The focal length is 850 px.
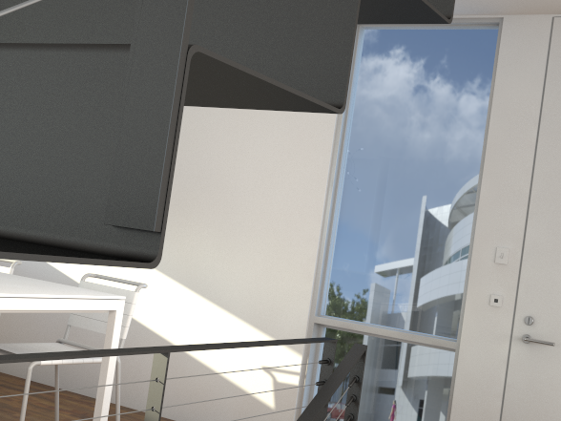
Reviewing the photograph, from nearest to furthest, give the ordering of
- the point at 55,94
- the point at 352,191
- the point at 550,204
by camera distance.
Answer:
1. the point at 55,94
2. the point at 550,204
3. the point at 352,191

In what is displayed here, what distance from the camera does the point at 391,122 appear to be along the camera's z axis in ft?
13.6

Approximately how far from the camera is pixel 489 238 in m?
3.76

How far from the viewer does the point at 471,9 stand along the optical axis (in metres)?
3.83

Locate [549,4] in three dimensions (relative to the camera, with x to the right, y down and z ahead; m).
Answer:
(1.16, -0.89, 3.59)

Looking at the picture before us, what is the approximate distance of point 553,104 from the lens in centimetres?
367

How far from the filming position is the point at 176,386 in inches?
181

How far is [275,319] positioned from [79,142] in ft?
12.1

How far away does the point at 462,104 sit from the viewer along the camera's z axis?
397 centimetres

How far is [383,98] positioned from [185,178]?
1211 millimetres

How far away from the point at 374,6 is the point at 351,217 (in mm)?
3211

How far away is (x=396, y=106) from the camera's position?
4.15 m

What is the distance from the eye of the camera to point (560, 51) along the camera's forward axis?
3.67 metres

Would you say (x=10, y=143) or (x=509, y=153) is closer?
(x=10, y=143)

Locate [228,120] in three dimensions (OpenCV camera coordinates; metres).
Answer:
(-0.28, -0.48, 4.60)

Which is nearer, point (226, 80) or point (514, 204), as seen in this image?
point (226, 80)

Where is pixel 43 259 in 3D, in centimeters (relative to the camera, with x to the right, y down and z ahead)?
(-15, 3, 54)

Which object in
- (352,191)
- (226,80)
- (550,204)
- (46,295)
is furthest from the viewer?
(352,191)

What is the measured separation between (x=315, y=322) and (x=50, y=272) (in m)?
1.83

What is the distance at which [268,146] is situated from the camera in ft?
14.6

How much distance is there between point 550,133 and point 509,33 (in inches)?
20.1

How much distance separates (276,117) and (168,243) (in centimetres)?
94

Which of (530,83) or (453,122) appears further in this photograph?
(453,122)
